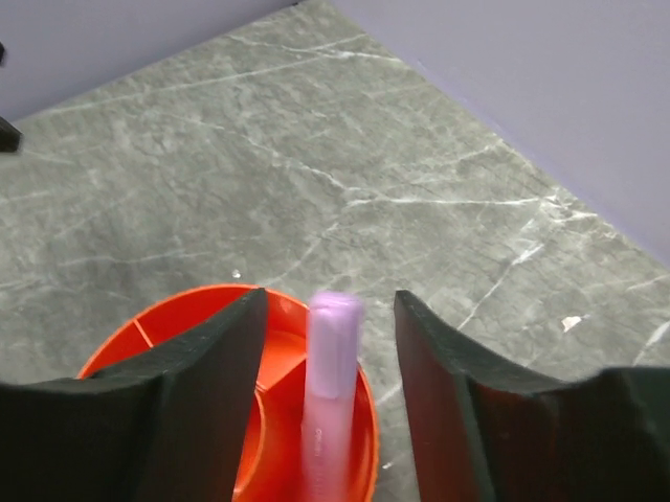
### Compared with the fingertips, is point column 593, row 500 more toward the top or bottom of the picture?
bottom

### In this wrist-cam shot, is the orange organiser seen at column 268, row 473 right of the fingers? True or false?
false

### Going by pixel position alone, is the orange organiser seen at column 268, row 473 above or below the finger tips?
below

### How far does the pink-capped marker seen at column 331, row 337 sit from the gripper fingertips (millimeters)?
about 29 mm

